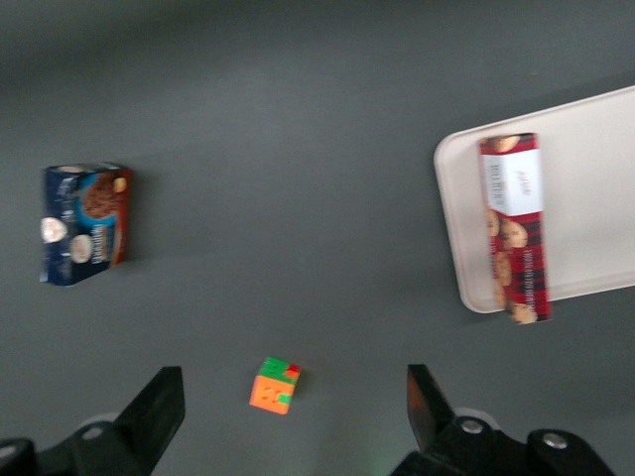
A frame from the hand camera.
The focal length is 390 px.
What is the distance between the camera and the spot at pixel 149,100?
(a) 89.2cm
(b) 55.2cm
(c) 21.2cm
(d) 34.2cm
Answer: b
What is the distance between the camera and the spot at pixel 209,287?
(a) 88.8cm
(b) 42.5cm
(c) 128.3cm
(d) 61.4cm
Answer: d
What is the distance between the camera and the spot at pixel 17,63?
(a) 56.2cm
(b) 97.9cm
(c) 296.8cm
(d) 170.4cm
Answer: a
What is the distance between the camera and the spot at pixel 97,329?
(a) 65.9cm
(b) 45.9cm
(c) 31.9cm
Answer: a
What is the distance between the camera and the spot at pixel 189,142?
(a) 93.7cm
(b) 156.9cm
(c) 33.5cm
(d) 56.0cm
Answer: d
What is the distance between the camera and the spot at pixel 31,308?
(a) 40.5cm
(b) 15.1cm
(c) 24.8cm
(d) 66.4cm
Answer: d
